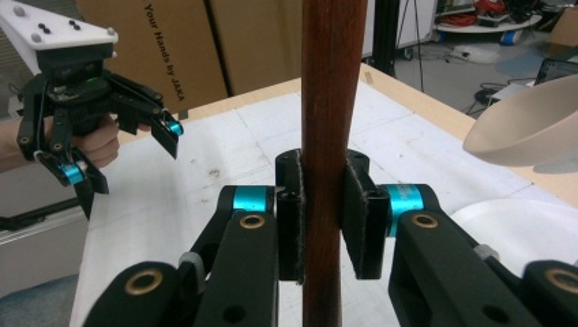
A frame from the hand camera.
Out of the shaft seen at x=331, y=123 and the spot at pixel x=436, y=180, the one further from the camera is the spot at pixel x=436, y=180.
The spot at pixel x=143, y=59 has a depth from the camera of 1.68 m.
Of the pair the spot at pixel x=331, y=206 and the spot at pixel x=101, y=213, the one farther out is the spot at pixel x=101, y=213.
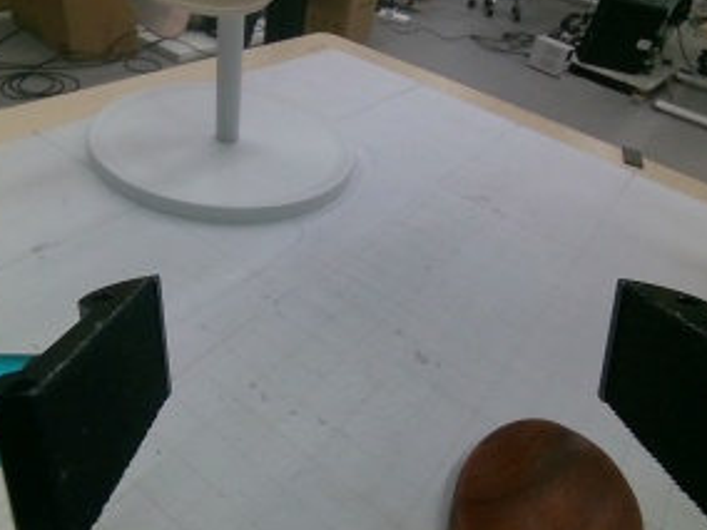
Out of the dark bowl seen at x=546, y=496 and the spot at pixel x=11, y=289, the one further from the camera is the spot at pixel x=11, y=289.
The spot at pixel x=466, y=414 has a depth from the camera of 0.28 m.
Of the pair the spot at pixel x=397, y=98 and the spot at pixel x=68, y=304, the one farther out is the spot at pixel x=397, y=98.
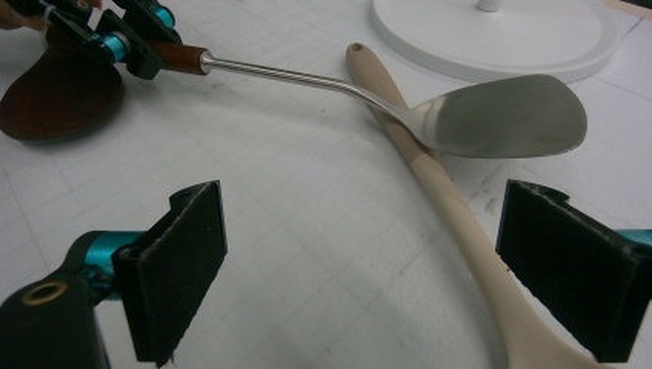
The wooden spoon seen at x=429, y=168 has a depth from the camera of 0.17 m.
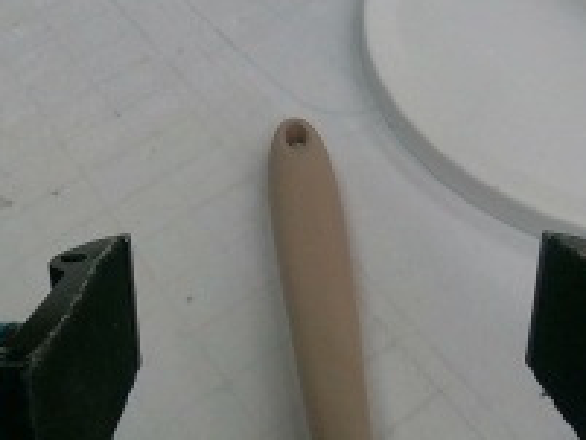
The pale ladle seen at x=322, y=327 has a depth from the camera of 0.17 m.
